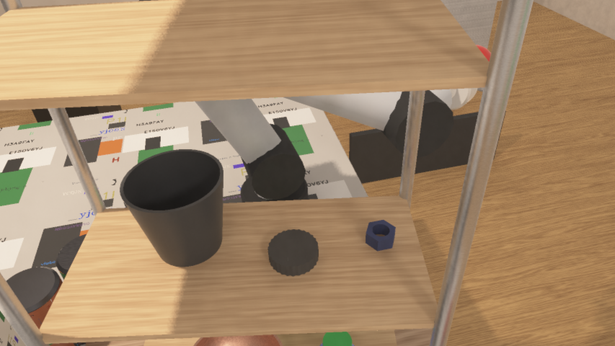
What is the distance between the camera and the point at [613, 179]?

225.4cm.

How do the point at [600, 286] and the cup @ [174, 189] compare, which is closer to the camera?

The cup @ [174, 189].

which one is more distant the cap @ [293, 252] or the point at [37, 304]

The point at [37, 304].

